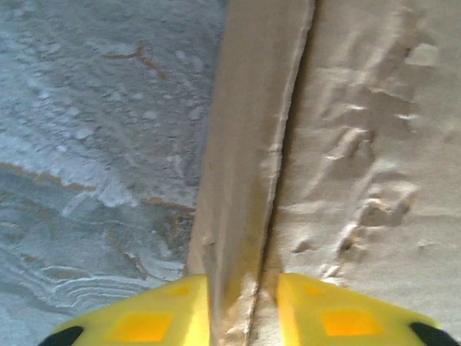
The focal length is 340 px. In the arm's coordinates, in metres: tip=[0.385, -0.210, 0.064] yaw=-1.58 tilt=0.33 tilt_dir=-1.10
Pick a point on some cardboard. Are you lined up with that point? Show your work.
Cardboard: pixel (359, 176)
Going straight down, the gripper lands at: (243, 291)
Offset right in the image ~ 0.033 m
Offset up in the image ~ 0.030 m
Image right, in the arm's axes = (cos(yaw), sin(yaw)) = (cos(-1.58), sin(-1.58)) = (-0.009, -1.000)
Image up, in the arm's axes = (-sin(yaw), cos(yaw)) = (1.000, -0.009)
Move = offset right * image right + offset up * image up = 0.033 * (-0.009, -1.000) + 0.030 * (1.000, -0.009) = (0.030, -0.033) m
Target = tip + move = (0.385, -0.210) + (0.030, -0.033) = (0.415, -0.243) m
Length of the move = sqrt(0.030**2 + (-0.033)**2) = 0.045 m
Lined up (within 0.02 m)? 0.045 >= 0.02, so no
